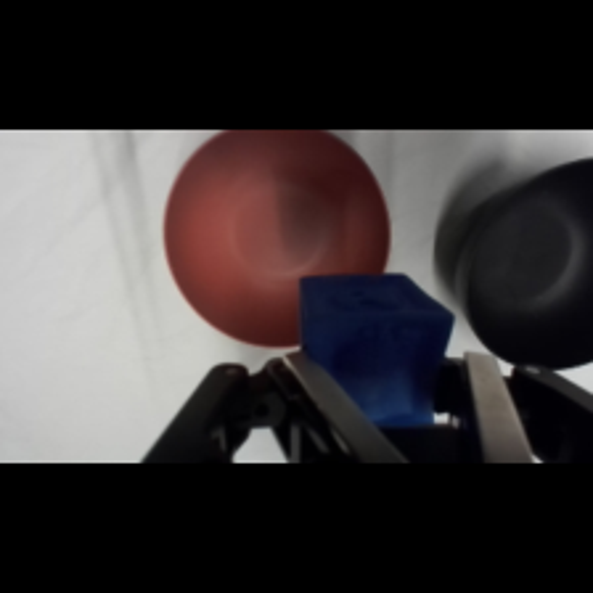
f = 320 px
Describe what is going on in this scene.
A robot gripper is holding a dark blue block over a white surface. A red bowl and a black bowl sit on the surface beyond it, and the red one looks empty.
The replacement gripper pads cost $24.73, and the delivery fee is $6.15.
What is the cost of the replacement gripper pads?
The replacement gripper pads cost $24.73.
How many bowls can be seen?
Two bowls
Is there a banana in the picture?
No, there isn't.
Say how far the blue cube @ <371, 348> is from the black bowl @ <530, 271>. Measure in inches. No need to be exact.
11 inches.
